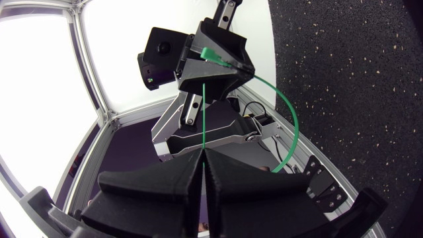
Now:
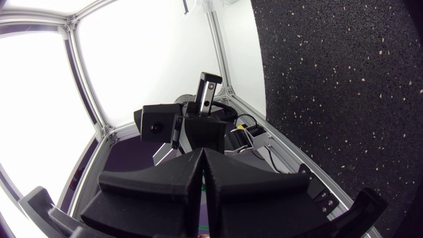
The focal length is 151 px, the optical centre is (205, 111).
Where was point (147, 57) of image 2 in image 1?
hidden
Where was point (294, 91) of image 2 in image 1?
[307, 80]
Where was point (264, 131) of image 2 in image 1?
[273, 120]
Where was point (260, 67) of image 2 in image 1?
[272, 54]
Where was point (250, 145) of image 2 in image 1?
[258, 133]
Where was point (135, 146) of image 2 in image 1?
[138, 132]
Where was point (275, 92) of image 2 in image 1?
[286, 80]
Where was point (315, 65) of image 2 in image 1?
[331, 54]
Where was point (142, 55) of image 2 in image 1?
hidden
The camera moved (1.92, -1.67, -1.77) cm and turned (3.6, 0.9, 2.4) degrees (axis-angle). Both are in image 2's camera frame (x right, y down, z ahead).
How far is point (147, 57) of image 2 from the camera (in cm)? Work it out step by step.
Same point in image 1: hidden, so can't triangulate
Estimated depth ≈ 68.8 cm
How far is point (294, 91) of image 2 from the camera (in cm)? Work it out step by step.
Same point in image 1: (307, 80)
Lens distortion: too large to triangulate
Estimated depth ≈ 32.1 cm
